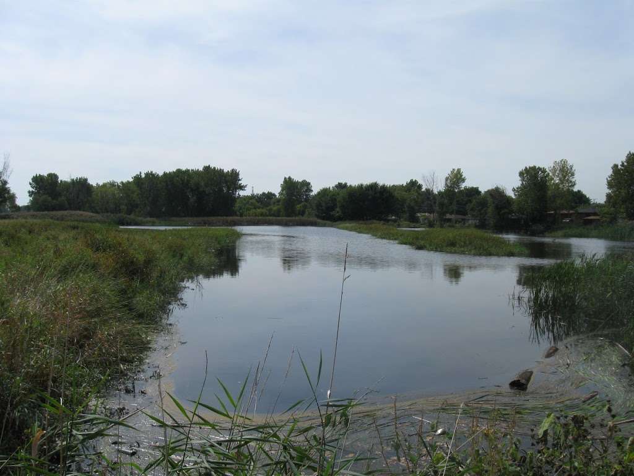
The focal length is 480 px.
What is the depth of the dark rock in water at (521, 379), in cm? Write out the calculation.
Opposite edges: (509, 388), (533, 371)
Physical size ≈ 38.9 cm
Size in pixels = √((533 - 509)² + (388 - 371)²) = 29 px
Distance from the camera = focal length × physical size / size in pixels = 480 × 38.9 / 29 = 643.9 cm
